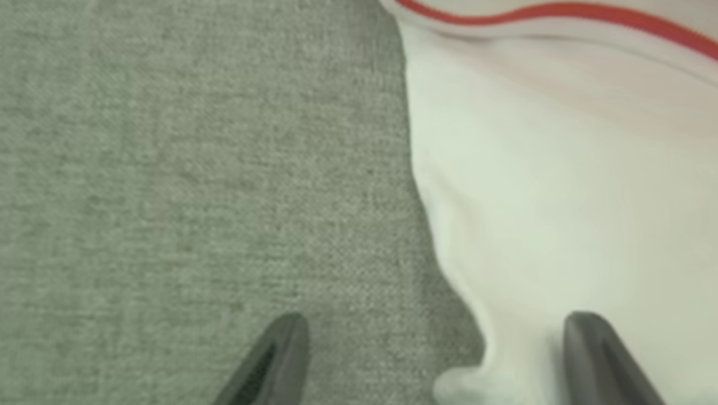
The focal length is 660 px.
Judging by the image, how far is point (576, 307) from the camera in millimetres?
106

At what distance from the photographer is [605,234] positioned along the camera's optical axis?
0.116 m

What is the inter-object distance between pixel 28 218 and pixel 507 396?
8.0 cm

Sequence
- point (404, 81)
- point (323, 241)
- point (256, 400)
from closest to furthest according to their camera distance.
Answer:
point (256, 400) → point (323, 241) → point (404, 81)

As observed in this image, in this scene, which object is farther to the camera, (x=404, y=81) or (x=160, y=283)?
(x=404, y=81)

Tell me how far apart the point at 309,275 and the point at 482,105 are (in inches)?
1.95

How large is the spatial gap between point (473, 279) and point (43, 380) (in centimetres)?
6.7

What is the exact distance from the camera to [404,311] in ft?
0.351

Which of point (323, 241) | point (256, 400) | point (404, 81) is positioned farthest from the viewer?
point (404, 81)

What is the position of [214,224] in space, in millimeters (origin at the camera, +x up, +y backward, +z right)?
(-4, -112, -24)

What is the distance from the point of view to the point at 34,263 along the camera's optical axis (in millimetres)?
104

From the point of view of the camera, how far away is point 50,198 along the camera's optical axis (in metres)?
0.111

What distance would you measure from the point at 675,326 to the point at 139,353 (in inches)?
3.46

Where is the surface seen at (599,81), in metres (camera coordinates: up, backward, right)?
(0.025, -0.137, 0.050)

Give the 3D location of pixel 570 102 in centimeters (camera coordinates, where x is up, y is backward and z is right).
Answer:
(2.0, -13.3, 4.3)

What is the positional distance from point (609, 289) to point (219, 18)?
0.299ft

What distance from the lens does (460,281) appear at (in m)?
0.107

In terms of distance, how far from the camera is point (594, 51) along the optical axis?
14.2 cm

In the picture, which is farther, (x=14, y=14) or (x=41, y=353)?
(x=14, y=14)

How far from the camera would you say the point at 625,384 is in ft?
0.270

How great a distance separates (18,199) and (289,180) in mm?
43

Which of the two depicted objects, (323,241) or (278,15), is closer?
(323,241)

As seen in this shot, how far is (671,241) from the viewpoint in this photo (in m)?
0.116
